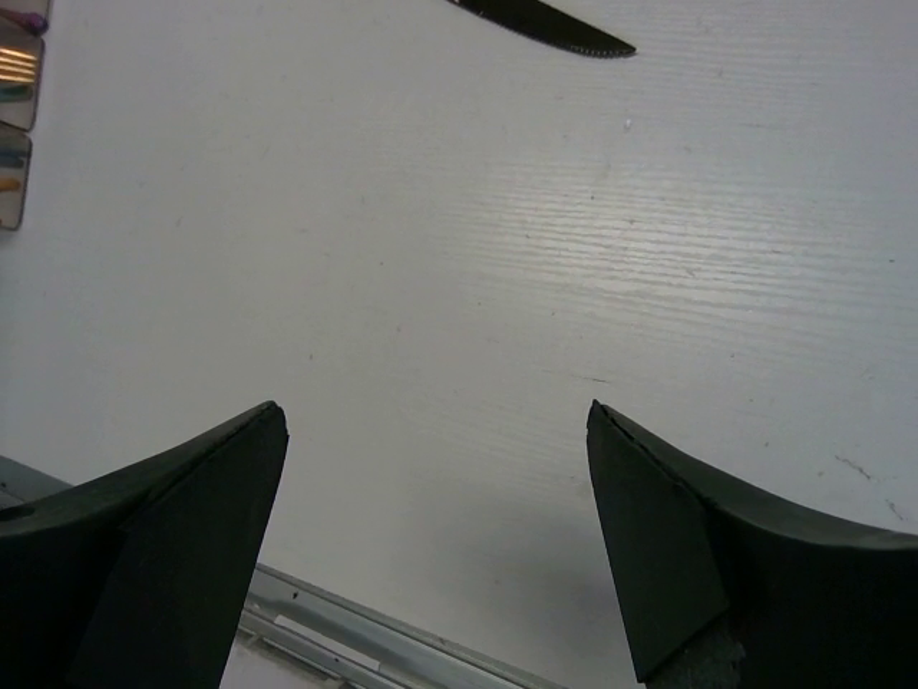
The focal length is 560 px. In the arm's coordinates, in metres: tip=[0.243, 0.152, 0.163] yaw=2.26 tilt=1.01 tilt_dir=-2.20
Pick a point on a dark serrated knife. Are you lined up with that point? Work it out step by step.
Dark serrated knife: pixel (555, 32)
Going straight down, the gripper lands at: (553, 407)
Offset right in the picture ≈ 0.005 m
Offset up in the picture ≈ 0.198 m
Picture right, in the arm's axes = (cos(yaw), sin(yaw)) = (cos(2.26), sin(2.26)) = (-0.636, 0.772)
Picture up, in the arm's axes = (-sin(yaw), cos(yaw)) = (-0.772, -0.636)
Move = offset right × picture right + offset up × picture up = 0.005 × (-0.636, 0.772) + 0.198 × (-0.772, -0.636) = (-0.156, -0.122) m
Target = tip + move = (0.243, 0.152) + (-0.156, -0.122) = (0.087, 0.030) m
Distance to move = √((-0.156)² + (-0.122)²) = 0.198 m
Lined up (within 0.02 m)? 0.198 ≥ 0.02, so no
